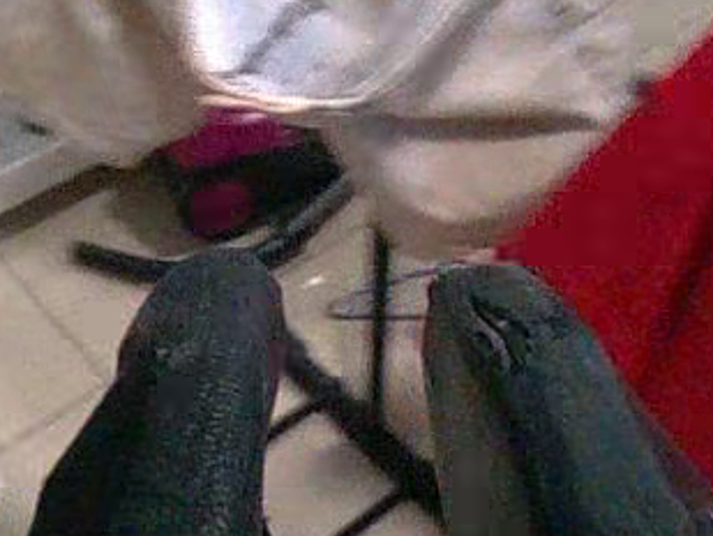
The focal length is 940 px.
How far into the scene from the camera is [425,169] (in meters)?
0.683

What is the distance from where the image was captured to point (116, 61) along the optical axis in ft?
2.022

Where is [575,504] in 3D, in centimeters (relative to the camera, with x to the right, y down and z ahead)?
(1.5, 1.6, 6.5)

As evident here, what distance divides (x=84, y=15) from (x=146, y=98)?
7.0 centimetres

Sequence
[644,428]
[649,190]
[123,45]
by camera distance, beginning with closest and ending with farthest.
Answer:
[644,428]
[649,190]
[123,45]

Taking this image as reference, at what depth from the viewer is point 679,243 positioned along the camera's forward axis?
0.385 m

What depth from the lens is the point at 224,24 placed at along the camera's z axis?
0.547m

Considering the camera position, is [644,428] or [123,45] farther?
[123,45]

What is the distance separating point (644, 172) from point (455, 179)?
0.312 meters

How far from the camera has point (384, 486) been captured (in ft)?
3.109

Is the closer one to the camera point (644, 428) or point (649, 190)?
point (644, 428)

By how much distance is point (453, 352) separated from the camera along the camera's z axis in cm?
8.8

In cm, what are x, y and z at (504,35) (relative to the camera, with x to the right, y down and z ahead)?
(9.6, -15.1, 61.5)

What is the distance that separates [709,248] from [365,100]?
0.228m

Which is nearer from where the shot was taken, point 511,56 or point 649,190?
point 649,190

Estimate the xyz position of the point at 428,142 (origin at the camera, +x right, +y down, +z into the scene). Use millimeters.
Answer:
(50, -89, 670)

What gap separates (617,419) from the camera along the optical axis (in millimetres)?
71

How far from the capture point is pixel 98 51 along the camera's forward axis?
61.6 centimetres

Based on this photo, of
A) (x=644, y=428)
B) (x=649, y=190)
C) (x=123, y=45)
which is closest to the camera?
(x=644, y=428)

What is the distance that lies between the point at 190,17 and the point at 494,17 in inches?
7.75

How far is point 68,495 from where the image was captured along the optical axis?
2.58 inches
